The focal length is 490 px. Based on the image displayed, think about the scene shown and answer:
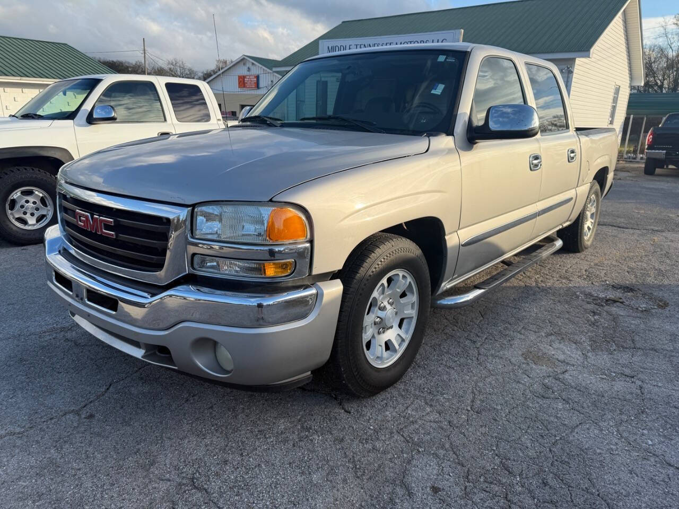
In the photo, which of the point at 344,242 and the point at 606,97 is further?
the point at 606,97

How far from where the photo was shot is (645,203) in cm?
980

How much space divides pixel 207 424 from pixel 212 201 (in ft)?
3.87

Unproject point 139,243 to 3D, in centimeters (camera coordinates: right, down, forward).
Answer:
(-90, -5, 220)

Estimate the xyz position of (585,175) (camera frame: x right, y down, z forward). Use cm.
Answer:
(248, -80, 494)

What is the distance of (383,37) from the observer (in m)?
14.1

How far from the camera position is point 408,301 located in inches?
110

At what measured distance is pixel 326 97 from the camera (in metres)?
3.65

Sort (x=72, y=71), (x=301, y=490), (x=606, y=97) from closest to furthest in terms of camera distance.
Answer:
1. (x=301, y=490)
2. (x=606, y=97)
3. (x=72, y=71)

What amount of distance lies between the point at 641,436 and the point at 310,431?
1.66 m

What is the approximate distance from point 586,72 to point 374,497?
19428 millimetres

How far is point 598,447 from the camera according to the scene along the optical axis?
2365 mm

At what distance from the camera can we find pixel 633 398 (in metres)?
2.79

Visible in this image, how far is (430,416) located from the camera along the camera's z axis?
2590mm

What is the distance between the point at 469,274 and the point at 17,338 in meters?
3.13

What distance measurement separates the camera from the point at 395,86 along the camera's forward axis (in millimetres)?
3248

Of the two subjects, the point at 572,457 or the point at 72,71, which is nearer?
the point at 572,457

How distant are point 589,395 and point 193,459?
2.19m

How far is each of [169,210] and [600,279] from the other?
4.34 m

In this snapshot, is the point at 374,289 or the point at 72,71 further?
the point at 72,71

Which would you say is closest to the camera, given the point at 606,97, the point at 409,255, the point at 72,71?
the point at 409,255

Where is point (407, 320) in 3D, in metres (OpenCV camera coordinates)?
(0.39, 0.38, 2.84)

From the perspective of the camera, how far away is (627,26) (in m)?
21.4
